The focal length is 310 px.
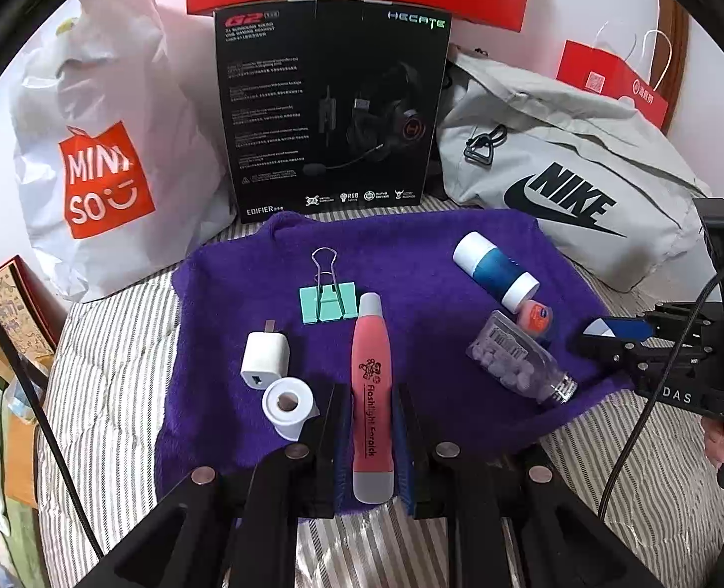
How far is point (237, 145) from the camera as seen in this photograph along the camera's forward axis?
9.70 inches

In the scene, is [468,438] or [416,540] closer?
[416,540]

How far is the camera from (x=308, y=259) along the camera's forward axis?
255mm

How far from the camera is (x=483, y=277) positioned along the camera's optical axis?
24.1 cm

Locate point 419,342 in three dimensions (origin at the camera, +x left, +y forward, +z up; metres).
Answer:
(-0.042, 0.218, -0.035)

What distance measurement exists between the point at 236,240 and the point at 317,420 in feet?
0.627

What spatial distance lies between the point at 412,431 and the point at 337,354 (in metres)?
0.127

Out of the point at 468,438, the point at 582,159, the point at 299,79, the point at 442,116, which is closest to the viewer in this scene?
the point at 468,438

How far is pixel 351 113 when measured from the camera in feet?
0.829

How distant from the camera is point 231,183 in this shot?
28.9cm

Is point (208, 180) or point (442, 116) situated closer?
point (208, 180)

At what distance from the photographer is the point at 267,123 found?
0.239m

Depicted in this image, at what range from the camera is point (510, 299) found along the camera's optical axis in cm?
22.4

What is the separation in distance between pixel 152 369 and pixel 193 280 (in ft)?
0.262

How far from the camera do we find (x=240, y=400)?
0.181 m

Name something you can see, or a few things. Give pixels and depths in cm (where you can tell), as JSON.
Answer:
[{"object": "black headset box", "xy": [331, 104], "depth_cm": 24.1}, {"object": "Miniso bag", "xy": [100, 169]}, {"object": "purple towel", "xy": [413, 262], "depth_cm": 27.2}, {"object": "green binder clip", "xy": [327, 303], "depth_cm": 22.3}, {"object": "pink flashlight pen", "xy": [371, 392], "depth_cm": 11.4}, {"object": "white charger", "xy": [265, 360], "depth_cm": 17.4}]

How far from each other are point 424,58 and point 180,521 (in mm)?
340

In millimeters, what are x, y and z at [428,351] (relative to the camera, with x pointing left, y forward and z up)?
(-48, 214, -41)
